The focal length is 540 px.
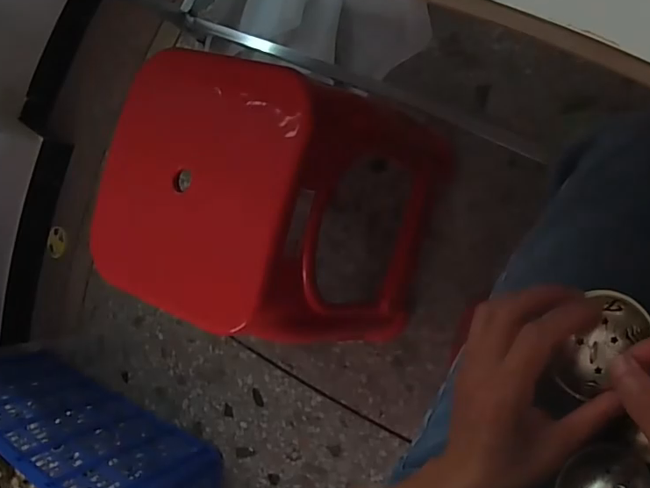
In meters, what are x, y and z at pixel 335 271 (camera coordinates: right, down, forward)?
(0.020, 0.049, 0.991)

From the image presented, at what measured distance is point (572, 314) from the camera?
0.767ft

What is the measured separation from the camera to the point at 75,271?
1.287 metres

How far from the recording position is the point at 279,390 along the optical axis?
1.009 meters

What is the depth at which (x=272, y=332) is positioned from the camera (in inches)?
23.16

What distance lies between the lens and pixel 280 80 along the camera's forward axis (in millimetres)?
525

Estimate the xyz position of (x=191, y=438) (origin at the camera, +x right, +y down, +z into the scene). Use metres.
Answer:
(-0.315, 0.391, 1.092)

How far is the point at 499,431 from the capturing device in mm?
231

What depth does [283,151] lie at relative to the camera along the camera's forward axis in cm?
52.0

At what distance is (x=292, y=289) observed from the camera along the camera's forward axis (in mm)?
574

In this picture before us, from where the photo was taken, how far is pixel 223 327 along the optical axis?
1.883 ft
